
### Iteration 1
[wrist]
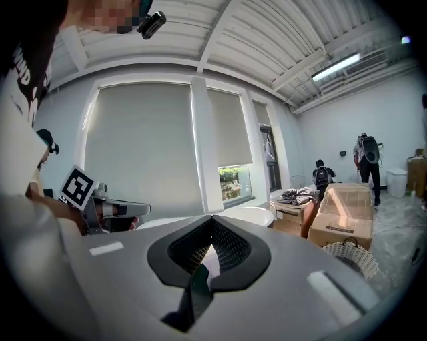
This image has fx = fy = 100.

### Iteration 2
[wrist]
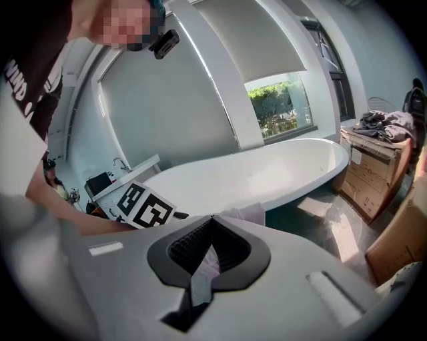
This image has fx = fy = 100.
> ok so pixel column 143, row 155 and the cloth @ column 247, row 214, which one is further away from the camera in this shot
Pixel column 143, row 155.
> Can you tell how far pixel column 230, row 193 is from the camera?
About 35.4 in.
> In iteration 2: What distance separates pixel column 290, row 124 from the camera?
About 38.6 in.
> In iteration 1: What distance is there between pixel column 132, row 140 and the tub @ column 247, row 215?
About 68.0 in.
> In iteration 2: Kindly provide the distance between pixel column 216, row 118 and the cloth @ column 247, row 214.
About 35.8 in.
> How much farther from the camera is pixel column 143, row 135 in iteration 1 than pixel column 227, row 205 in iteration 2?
7.6 in.
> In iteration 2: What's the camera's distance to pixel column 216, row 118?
About 36.3 in.
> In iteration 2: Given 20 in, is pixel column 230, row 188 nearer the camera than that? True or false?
False.
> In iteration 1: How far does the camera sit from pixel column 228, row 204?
About 61.2 in.
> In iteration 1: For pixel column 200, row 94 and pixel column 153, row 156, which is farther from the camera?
Pixel column 200, row 94.
